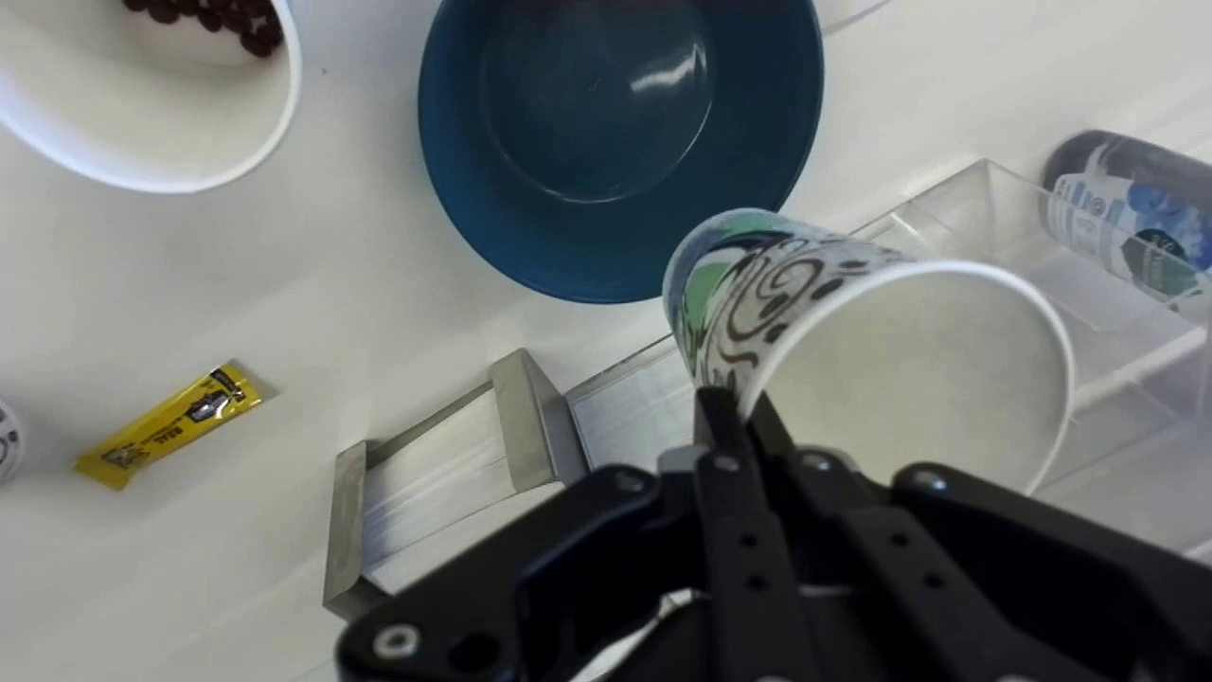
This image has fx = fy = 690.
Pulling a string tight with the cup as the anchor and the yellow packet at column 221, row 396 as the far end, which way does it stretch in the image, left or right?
left
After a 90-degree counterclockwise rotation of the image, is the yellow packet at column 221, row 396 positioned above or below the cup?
below
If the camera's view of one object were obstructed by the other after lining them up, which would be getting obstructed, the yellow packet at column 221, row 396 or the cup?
the yellow packet
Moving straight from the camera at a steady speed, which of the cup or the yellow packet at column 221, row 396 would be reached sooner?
the cup
